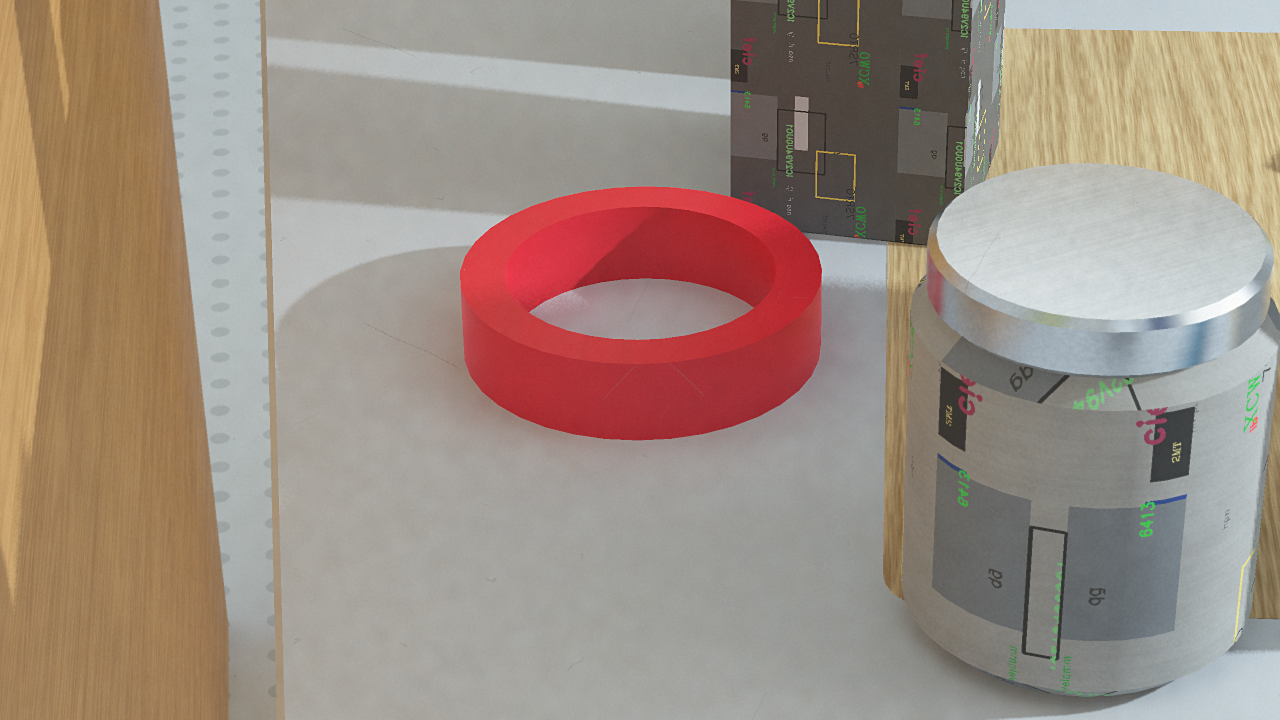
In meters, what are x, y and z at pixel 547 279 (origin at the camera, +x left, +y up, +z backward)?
(0.027, 0.023, -0.853)

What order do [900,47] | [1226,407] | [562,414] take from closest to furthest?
[1226,407] → [562,414] → [900,47]

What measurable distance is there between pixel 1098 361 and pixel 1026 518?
0.04 meters

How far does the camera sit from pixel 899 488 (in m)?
0.77

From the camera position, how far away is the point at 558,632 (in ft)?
2.35

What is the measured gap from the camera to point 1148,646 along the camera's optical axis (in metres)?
0.68

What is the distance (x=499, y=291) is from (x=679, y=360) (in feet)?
0.21

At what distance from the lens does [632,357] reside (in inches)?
30.75

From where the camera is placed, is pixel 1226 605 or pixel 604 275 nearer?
pixel 1226 605

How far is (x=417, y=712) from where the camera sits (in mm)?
690

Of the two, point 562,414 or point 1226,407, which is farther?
point 562,414

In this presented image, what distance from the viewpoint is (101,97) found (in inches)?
47.03

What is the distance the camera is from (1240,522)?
676 millimetres

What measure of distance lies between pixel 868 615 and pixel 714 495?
65 millimetres

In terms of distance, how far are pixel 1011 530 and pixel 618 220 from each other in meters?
0.22

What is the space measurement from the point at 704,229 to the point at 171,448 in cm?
65.4

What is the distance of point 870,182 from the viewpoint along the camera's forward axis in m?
0.87

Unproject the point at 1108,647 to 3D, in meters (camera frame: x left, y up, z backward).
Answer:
(-0.108, -0.066, -0.676)

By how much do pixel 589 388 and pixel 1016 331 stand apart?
17.0cm

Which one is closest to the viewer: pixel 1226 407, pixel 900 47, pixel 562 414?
pixel 1226 407

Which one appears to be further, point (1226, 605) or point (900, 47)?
point (900, 47)

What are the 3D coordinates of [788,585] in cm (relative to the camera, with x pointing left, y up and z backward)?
(-3.7, -5.6, -73.2)

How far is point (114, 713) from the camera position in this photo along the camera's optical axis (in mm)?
1044
